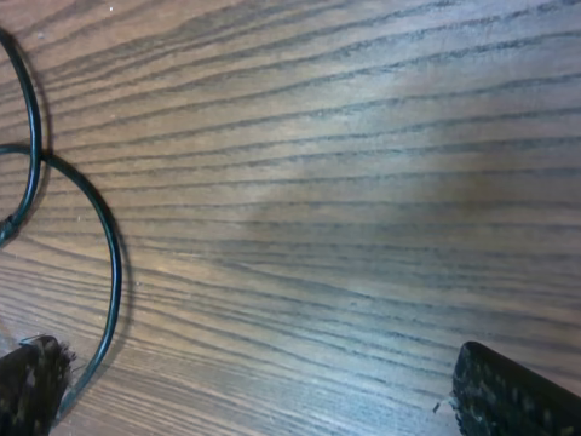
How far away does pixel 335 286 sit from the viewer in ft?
0.523

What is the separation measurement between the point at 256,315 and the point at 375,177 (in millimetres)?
81

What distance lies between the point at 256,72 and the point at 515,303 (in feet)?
0.409

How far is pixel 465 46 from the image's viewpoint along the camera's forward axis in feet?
0.413

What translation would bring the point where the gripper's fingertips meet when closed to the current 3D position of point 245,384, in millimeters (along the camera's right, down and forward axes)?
(-16, 45, 92)

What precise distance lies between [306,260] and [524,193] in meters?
0.079

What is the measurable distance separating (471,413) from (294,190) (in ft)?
0.307

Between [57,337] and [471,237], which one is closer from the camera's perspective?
[471,237]

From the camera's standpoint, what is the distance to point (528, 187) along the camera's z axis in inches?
5.09

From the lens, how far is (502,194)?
132 mm

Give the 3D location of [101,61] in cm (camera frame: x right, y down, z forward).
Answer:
(-8.6, -7.1, 17.2)

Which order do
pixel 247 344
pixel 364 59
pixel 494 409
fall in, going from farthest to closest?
pixel 247 344
pixel 364 59
pixel 494 409

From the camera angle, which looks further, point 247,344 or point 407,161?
point 247,344

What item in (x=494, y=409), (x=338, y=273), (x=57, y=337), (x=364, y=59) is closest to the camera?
(x=494, y=409)

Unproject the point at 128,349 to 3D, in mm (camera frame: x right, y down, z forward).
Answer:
(-88, 72, 209)

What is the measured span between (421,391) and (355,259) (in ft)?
0.193

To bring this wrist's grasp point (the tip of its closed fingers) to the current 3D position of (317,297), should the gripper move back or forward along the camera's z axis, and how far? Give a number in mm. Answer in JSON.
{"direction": "forward", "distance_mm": 68}

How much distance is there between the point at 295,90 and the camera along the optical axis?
146mm

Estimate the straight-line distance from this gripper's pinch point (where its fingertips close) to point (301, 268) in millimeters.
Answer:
70

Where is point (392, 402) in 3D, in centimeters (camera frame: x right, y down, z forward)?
(4.2, 7.6, 16.3)

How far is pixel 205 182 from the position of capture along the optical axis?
16.8 cm

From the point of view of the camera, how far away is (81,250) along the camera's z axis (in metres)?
0.203

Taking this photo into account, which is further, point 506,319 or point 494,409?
point 506,319

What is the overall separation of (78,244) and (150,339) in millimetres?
64

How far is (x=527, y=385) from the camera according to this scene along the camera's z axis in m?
0.074

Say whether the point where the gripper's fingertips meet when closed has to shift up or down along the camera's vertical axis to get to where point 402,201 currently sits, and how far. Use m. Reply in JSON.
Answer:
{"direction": "up", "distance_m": 0.040}

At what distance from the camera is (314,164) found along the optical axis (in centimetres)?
15.1
